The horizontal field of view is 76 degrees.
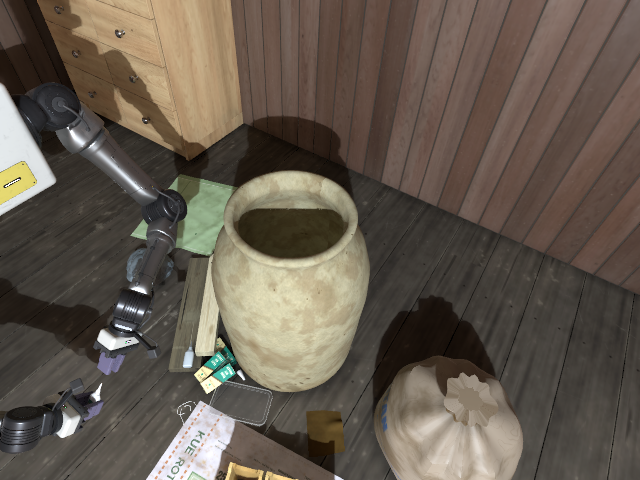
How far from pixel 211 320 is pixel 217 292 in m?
0.40

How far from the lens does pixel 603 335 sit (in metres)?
1.50

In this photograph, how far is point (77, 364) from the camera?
1335mm

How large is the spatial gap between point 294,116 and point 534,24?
1.11 metres

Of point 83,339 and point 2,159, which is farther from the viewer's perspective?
point 83,339

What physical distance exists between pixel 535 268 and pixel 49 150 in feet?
7.64

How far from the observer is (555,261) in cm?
172.7

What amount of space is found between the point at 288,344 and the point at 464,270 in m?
0.93

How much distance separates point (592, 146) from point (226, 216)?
4.070 feet

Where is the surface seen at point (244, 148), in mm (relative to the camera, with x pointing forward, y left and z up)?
(2138, 392, 475)

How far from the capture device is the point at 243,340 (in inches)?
42.75

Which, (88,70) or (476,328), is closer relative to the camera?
(476,328)

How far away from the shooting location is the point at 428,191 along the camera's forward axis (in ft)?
6.18

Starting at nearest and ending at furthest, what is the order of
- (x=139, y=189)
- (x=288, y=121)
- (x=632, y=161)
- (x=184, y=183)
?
(x=139, y=189) → (x=632, y=161) → (x=184, y=183) → (x=288, y=121)

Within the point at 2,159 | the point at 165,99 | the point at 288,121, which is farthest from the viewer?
the point at 288,121

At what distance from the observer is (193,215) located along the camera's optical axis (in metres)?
1.80

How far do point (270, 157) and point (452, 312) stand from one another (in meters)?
1.16

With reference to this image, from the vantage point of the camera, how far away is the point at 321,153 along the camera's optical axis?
210.5 cm

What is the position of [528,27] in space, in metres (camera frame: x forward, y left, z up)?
(1.278, -0.646, 0.659)

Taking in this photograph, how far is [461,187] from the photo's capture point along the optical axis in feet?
5.81

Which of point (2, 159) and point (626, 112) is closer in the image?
point (2, 159)

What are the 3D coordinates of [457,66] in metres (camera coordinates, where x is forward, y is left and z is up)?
(1.470, -0.490, 0.619)

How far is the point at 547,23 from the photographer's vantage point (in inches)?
49.02
